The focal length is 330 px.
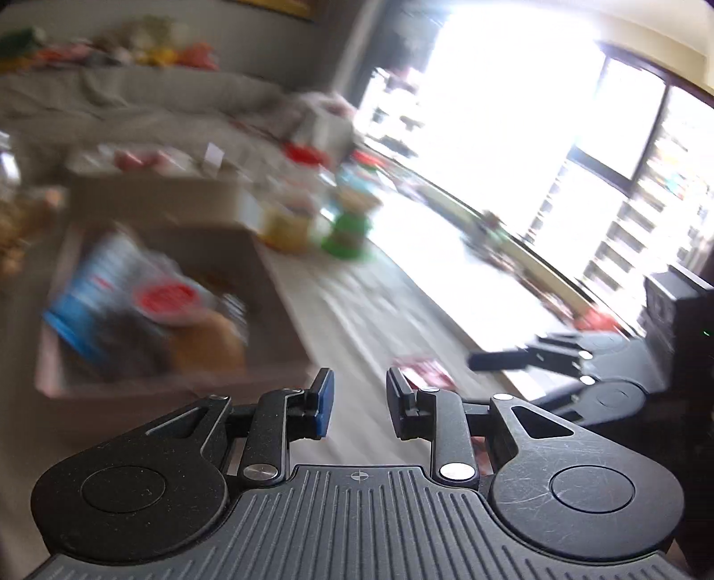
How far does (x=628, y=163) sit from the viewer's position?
184.0 cm

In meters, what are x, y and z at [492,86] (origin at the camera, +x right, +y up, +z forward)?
(1.251, 1.934, 2.470)

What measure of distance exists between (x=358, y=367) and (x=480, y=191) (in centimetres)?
298.5

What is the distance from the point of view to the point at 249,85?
1.66 meters

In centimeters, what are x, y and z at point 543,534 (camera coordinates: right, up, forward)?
(3.2, -4.2, 4.0)

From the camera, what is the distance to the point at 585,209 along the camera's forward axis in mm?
2241

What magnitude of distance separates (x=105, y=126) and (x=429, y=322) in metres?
1.56

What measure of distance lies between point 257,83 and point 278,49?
1.126ft

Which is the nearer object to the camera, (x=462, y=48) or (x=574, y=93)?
(x=574, y=93)

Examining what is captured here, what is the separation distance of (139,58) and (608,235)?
11.466ft

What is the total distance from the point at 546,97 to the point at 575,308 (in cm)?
183.0

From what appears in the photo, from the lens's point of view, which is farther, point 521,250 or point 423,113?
point 423,113

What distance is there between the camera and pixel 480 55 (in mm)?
2442

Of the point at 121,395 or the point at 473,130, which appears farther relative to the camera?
the point at 473,130

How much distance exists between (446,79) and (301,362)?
3385 millimetres

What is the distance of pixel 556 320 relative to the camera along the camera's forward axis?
2.14 meters

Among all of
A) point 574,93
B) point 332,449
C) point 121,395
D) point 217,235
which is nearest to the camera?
point 121,395

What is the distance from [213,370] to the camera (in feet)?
0.72

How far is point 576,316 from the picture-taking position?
2.21 m

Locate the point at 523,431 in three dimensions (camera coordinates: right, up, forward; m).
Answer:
(0.040, -0.033, 0.068)

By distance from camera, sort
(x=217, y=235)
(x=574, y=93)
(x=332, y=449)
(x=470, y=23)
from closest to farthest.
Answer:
(x=332, y=449), (x=217, y=235), (x=574, y=93), (x=470, y=23)

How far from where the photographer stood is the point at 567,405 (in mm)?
140

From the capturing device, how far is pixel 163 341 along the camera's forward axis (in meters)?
0.21
